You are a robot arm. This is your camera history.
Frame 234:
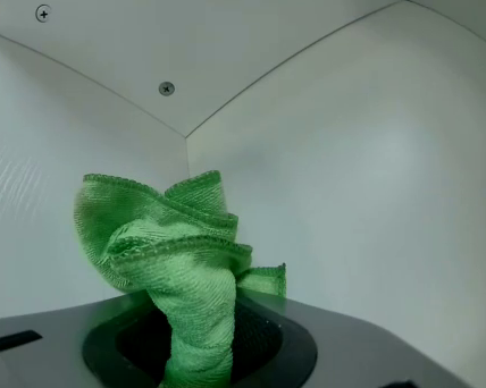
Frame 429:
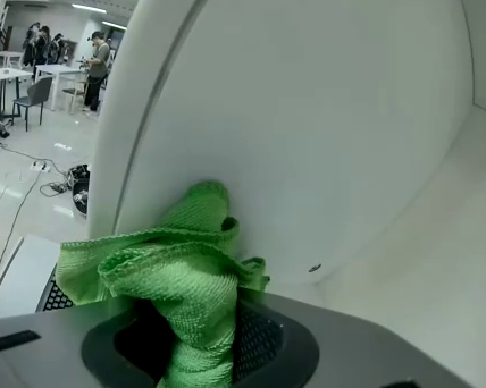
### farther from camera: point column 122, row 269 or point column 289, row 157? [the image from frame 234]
That would be point column 289, row 157.

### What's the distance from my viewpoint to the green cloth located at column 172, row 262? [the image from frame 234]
Close to 2.2 in.

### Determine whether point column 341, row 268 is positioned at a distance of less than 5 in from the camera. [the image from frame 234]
Yes.

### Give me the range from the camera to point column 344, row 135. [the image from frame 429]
It's roughly 3.4 in from the lens.

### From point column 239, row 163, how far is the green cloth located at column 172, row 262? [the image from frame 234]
4.0 in or so.

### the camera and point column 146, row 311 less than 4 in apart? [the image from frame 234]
Yes.

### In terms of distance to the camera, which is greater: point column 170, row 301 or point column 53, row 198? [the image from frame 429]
The farther one is point column 53, row 198.

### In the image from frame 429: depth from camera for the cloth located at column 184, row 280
It's 2.3 in away.

